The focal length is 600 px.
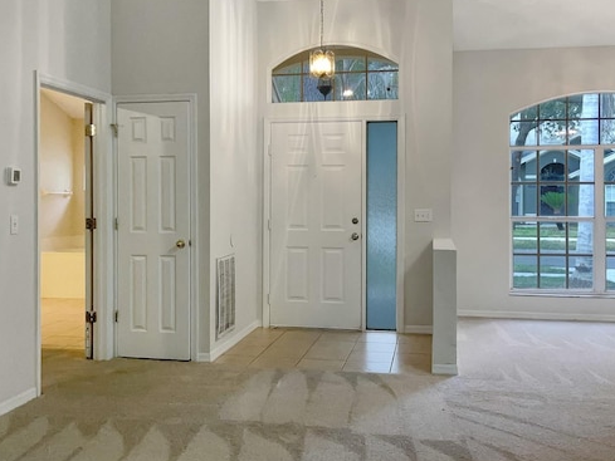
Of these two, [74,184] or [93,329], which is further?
[74,184]

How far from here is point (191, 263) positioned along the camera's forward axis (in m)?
4.55

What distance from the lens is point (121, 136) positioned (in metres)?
4.61

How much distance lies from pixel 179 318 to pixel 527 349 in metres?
2.91

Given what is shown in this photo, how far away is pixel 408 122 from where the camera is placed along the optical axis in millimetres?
5641

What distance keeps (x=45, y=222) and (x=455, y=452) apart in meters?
6.66

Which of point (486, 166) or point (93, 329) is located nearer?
point (93, 329)

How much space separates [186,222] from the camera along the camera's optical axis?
456cm

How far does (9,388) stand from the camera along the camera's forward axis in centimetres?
350

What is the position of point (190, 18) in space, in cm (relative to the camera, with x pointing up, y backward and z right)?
(161, -450, -89)

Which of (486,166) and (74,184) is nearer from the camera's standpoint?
(486,166)

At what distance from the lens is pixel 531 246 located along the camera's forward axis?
22.0 ft

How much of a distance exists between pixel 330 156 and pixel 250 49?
1.27 metres

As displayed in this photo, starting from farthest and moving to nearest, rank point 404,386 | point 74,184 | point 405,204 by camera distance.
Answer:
point 74,184 > point 405,204 > point 404,386

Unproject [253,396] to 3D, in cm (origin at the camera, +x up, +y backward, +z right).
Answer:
(-103, -372, -34)

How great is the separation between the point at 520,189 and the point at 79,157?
603 centimetres

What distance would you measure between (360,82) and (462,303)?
2735 millimetres

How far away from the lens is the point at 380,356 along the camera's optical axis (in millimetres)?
4756

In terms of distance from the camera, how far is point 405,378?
4121 millimetres

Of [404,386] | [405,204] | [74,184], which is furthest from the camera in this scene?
[74,184]

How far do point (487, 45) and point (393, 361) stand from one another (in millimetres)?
3778

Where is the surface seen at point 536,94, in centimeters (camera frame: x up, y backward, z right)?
(148, -655, 249)

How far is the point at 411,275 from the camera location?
5651mm
